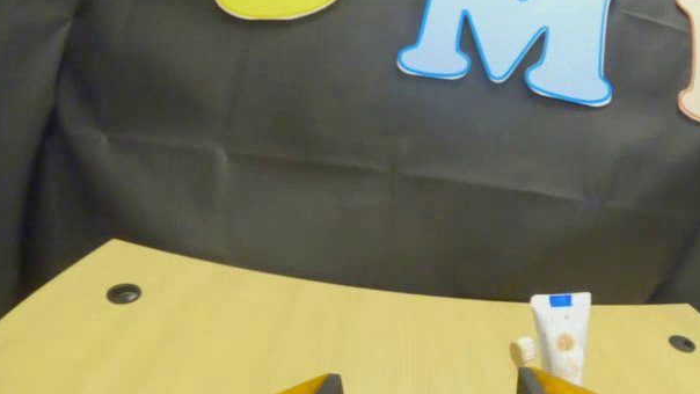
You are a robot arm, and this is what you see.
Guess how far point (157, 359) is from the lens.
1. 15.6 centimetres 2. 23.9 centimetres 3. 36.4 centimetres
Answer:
3
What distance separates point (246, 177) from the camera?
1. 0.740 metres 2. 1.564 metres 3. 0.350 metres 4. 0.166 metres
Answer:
1
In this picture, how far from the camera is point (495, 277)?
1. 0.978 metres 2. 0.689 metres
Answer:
2
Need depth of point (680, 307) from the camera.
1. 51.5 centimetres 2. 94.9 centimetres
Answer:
1
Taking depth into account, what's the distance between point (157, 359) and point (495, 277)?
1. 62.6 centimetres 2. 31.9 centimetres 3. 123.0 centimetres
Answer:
1
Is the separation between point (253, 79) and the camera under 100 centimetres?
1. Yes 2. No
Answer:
1
